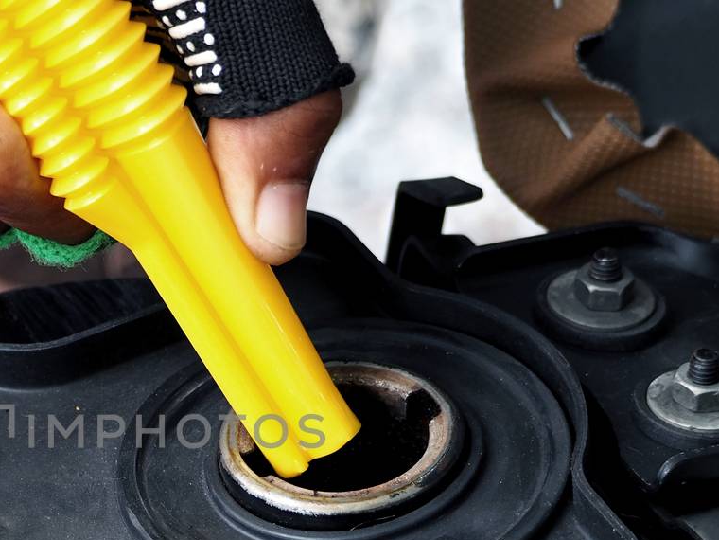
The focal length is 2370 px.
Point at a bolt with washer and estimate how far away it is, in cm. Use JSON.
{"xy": [603, 297], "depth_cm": 49.3}
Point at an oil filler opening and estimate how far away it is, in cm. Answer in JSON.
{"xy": [365, 463], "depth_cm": 48.8}
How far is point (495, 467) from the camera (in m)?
0.462
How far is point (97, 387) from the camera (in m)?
0.498
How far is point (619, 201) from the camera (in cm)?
59.2
